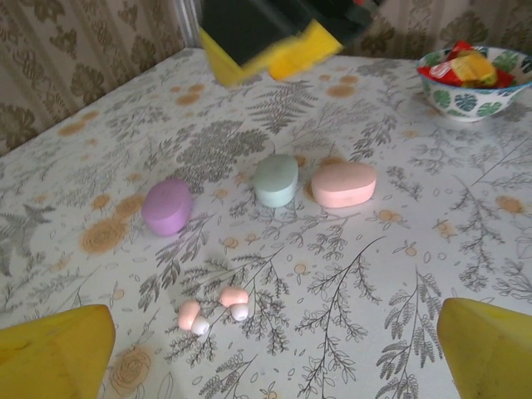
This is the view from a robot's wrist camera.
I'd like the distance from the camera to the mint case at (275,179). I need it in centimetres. roughly 30.5 centimetres
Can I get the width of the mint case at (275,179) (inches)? roughly 1.6 inches
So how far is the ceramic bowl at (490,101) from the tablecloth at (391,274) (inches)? roughly 8.9 inches
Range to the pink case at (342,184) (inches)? roughly 11.4 inches
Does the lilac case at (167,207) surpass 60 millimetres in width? nope
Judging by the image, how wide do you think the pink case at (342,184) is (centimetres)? roughly 5.9 centimetres
